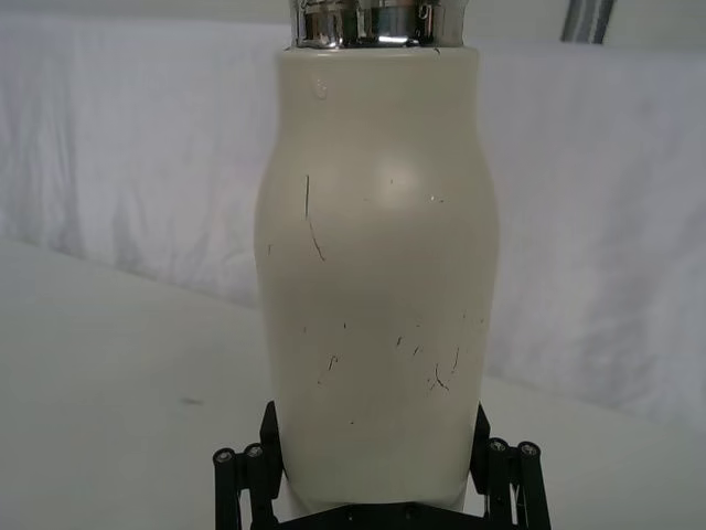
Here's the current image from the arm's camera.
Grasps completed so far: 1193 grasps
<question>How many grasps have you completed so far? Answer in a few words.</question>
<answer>1193 grasps</answer>
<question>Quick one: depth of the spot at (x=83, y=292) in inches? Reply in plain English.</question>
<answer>From the viewpoint of this photo, the spot at (x=83, y=292) is 20.8 in away.</answer>
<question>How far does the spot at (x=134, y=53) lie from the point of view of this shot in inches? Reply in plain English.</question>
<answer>The estimated depth of the spot at (x=134, y=53) from the camera is 21.1 in.</answer>
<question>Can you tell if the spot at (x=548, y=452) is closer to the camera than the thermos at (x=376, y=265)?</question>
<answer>No</answer>
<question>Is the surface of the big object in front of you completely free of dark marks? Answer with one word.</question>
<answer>No</answer>
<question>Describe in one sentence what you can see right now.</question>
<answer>A cream-coloured bottle with a shiny metal top is in front of my black gripper, with pale cloth behind it.</answer>
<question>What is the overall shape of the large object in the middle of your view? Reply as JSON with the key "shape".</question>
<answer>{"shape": "rounded cylinder"}</answer>
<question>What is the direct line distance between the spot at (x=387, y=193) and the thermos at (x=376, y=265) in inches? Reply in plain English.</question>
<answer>The segment joining the spot at (x=387, y=193) and the thermos at (x=376, y=265) has a length of 0.6 in.</answer>
